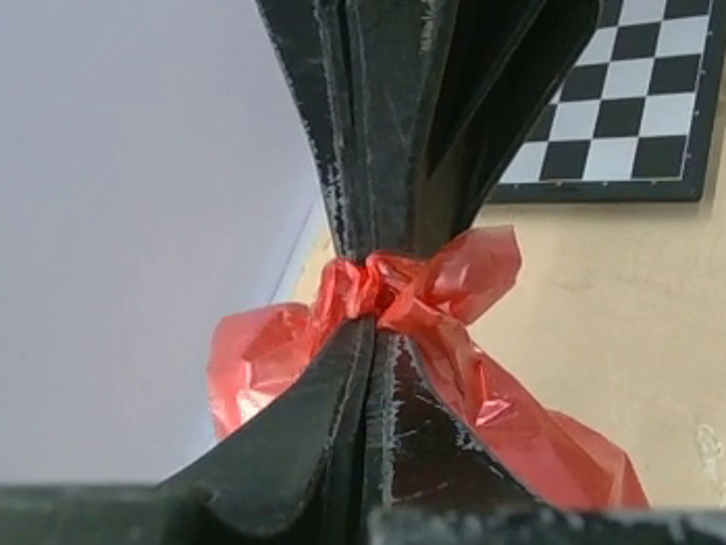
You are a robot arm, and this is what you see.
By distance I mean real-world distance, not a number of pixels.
A straight line from the spot at (36,344) to the spot at (194,302) would be 13.6 cm long.
Of the pair the spot at (608,360) and the spot at (194,302), the one farther out is the spot at (194,302).
The spot at (92,5) has a depth from the camera of 60.1 cm.
The camera is separated from the spot at (215,439) by 72.6 cm.
The scene depth at the spot at (36,344) is 60.0 cm.
The range from the camera to the spot at (670,119) is 55.3 cm.
The scene depth at the spot at (107,258) is 63.4 cm.
